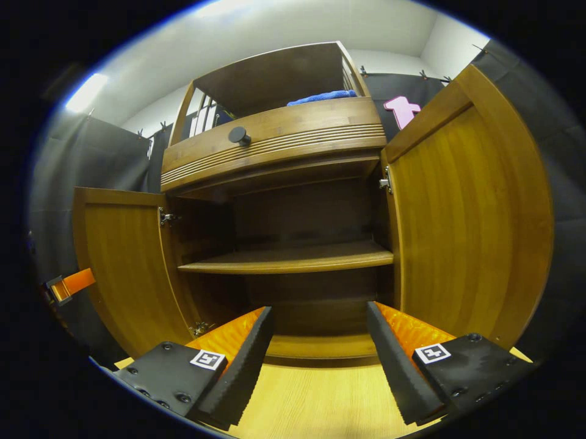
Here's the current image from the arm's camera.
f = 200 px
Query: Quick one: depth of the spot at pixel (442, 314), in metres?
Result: It's about 0.17 m away.
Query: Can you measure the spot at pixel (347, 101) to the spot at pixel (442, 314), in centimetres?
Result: roughly 50 cm
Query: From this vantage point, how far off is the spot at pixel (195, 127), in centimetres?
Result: Maybe 57 cm.
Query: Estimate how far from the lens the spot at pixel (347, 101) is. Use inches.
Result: It's 14 in away.
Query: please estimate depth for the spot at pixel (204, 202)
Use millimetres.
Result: Its depth is about 663 mm.
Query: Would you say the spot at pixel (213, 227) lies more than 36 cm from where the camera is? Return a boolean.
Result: true
